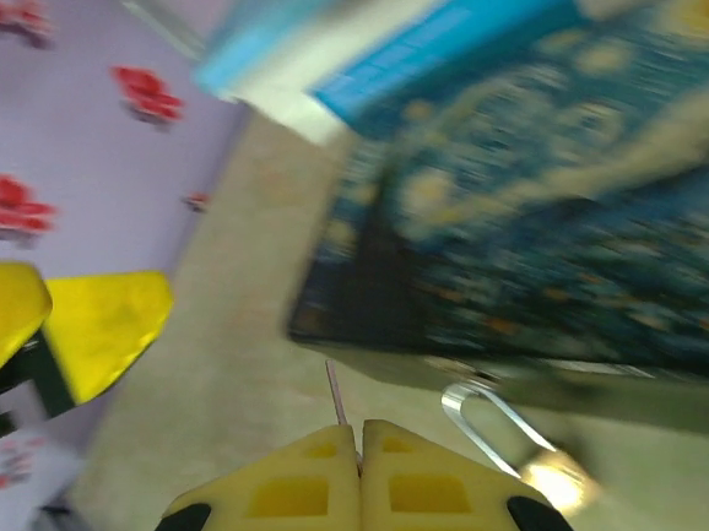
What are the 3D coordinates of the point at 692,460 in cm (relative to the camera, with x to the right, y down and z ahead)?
(14.1, 8.1, 19.9)

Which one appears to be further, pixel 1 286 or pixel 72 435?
pixel 72 435

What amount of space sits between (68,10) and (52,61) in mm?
88

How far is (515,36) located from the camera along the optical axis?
0.29 metres

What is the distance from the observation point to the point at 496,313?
19.5 cm

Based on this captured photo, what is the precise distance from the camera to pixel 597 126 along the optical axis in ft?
0.66

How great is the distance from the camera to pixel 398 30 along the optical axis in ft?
0.99

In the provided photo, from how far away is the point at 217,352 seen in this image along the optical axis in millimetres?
508

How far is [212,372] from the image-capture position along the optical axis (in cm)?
49.4

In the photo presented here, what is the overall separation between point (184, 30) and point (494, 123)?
73.3cm

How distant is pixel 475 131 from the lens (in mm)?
255

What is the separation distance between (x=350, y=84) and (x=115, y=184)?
1.752 feet

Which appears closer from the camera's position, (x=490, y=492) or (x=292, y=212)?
(x=490, y=492)

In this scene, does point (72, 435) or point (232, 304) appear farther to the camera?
point (72, 435)

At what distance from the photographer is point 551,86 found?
232mm

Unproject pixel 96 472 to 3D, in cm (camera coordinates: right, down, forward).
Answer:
(-31.3, 25.1, 57.3)

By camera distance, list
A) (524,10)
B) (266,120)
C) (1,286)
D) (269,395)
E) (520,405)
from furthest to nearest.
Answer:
(266,120), (269,395), (524,10), (520,405), (1,286)

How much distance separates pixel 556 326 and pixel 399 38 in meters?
0.22

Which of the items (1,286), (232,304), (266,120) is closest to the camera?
(1,286)

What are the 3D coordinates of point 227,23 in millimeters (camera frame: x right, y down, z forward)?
(-97, -184, 359)

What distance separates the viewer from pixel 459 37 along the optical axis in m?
0.30

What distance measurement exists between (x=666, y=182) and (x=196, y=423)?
44.4 centimetres

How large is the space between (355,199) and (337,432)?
0.759 feet
